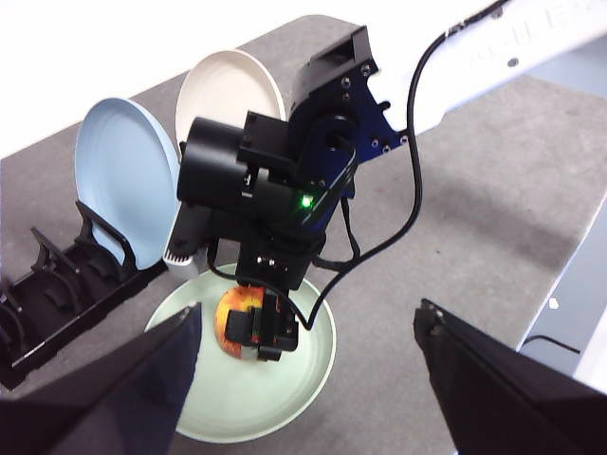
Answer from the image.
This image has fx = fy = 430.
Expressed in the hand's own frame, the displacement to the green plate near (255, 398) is 5.4 centimetres left, 22.9 centimetres down and 22.7 centimetres forward.
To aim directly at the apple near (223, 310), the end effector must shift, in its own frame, down.
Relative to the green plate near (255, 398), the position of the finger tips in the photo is higher.
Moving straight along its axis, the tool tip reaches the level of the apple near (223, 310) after 27.2 centimetres.
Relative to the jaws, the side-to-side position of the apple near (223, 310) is 8.9 centimetres left.
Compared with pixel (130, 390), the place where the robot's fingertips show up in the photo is higher.
